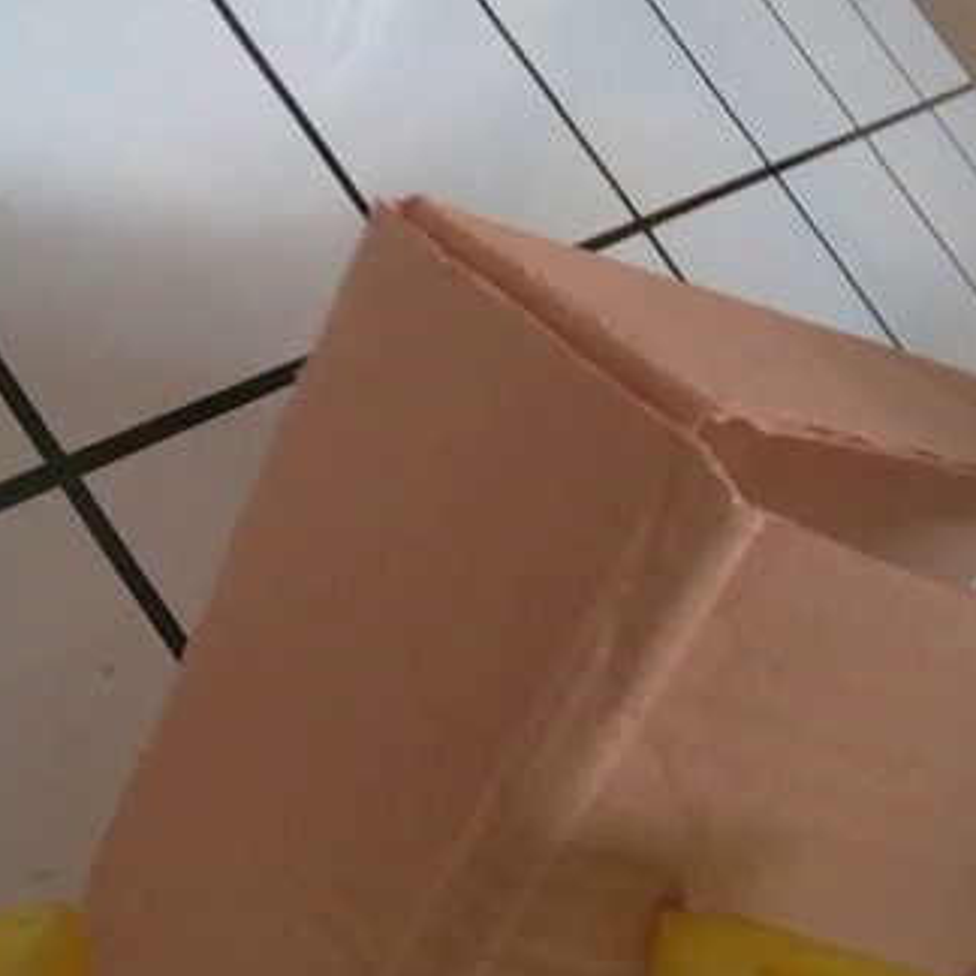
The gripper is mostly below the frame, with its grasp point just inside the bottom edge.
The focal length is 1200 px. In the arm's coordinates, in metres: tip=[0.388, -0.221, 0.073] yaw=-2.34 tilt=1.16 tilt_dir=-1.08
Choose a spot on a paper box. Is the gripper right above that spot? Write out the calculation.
Paper box: at (600, 625)
Going straight down, the gripper lands at: (367, 967)
Error right in the image: about -0.004 m
Error up in the image: about 0.014 m
Image right, in the arm's axes = (cos(yaw), sin(yaw)) = (cos(-2.34), sin(-2.34)) = (-0.696, -0.718)
Image up, in the arm's axes = (-sin(yaw), cos(yaw)) = (0.718, -0.696)
Move = error right * image right + error up * image up = -0.004 * (-0.696, -0.718) + 0.014 * (0.718, -0.696) = (0.013, -0.007) m
New position = tip + move = (0.388, -0.221) + (0.013, -0.007) = (0.401, -0.228) m
Length of the move = sqrt(0.013^2 + (-0.007)^2) = 0.015 m
Lined up (within 0.02 m)? 0.015 < 0.02, so yes
